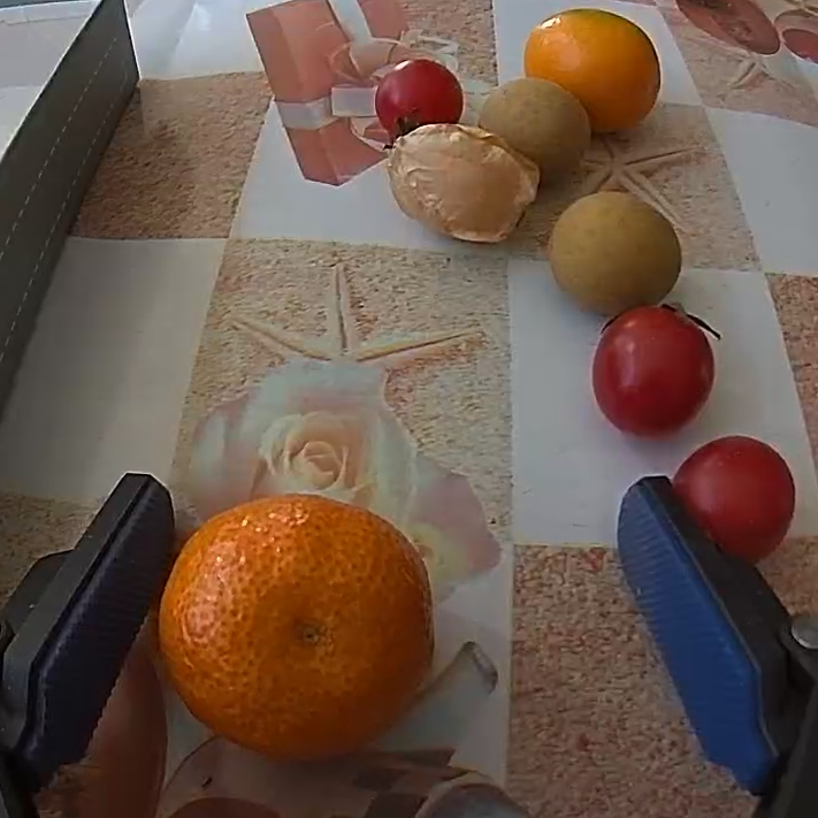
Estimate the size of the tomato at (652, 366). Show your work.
Real size ≈ 2.3 cm
Opposite edges: (652, 306), (652, 434)
Size in pixels = 434 − 306 = 128 px
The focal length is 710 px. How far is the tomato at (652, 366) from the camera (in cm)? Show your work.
Distance = focal length × real size / size in pixels = 710 × 2.3 / 128 = 12.8 cm
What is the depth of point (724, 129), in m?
0.188
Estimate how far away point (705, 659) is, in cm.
7.4
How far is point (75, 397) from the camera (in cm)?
13.3
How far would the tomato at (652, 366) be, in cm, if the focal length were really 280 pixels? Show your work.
Distance = focal length × real size / size in pixels = 280 × 2.3 / 128 = 5.0 cm
